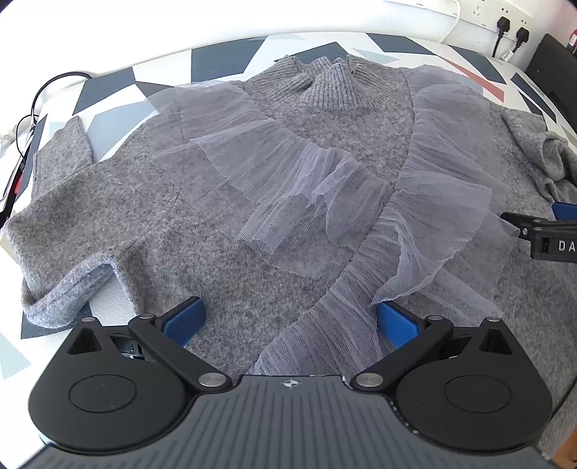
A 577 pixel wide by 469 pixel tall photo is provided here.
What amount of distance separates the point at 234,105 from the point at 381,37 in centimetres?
28.8

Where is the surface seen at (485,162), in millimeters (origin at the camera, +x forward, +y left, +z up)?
(193, -180, 70)

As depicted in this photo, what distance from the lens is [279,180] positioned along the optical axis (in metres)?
0.175

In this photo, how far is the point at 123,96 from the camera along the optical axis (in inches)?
9.67

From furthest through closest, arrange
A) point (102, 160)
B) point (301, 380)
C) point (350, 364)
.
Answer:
point (102, 160)
point (350, 364)
point (301, 380)

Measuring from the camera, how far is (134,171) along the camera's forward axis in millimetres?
182

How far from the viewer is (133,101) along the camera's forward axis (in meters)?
0.239

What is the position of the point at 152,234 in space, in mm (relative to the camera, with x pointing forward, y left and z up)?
(160, 90, 3)

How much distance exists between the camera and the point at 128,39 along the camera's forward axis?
24.0 centimetres

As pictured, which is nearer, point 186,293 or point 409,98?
point 186,293

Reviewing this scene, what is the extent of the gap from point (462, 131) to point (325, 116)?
0.136 meters

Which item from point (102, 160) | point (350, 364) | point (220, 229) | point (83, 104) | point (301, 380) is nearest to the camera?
point (301, 380)

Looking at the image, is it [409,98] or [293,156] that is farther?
[409,98]

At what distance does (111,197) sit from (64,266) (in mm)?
66

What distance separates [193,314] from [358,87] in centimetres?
22.4

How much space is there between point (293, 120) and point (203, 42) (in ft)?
0.792

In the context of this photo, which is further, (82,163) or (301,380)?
(82,163)

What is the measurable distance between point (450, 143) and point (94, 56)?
1.502 ft

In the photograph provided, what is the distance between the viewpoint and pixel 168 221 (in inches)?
6.45

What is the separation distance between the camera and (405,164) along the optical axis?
186 millimetres

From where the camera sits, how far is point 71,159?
0.202m

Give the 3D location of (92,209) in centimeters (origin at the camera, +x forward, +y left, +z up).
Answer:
(17.0, 15.6, 2.4)

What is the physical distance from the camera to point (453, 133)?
202 mm
